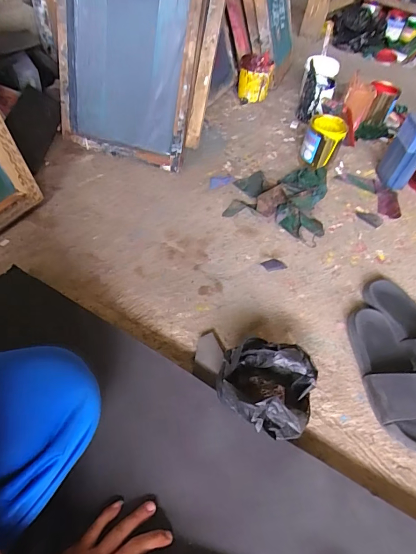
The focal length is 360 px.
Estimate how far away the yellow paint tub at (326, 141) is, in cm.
105.2
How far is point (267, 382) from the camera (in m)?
0.529
